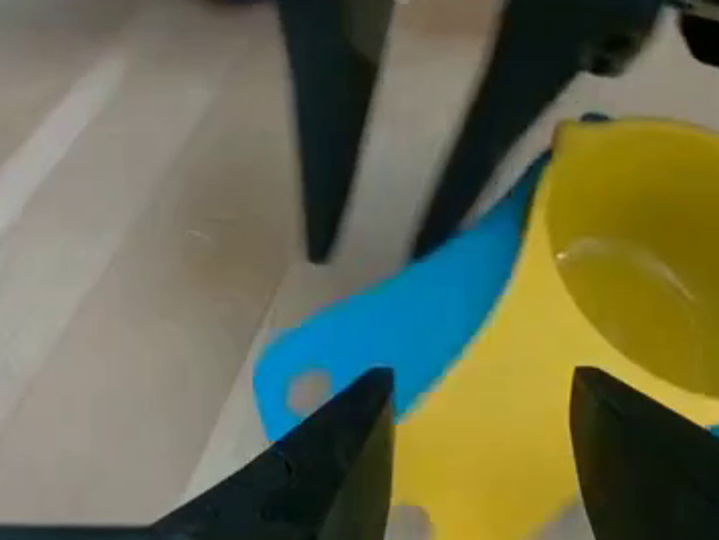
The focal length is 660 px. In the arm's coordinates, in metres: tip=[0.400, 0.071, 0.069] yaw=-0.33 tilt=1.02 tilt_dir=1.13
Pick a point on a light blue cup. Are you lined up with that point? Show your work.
Light blue cup: pixel (396, 320)
Where the gripper would land if it went straight down: (455, 441)
Error right in the picture ≈ -0.012 m
Error up in the picture ≈ 0.026 m
Picture right, in the arm's axes = (cos(yaw), sin(yaw)) = (cos(-0.33), sin(-0.33)) = (0.946, -0.324)
Picture up, in the arm's axes = (-sin(yaw), cos(yaw)) = (0.324, 0.946)
Move = error right * picture right + error up * picture up = -0.012 * (0.946, -0.324) + 0.026 * (0.324, 0.946) = (-0.003, 0.028) m
Target = tip + move = (0.400, 0.071) + (-0.003, 0.028) = (0.397, 0.099) m
Distance to move = sqrt((-0.003)^2 + 0.028^2) = 0.028 m
Lined up (within 0.02 m)? 0.028 >= 0.02, so no
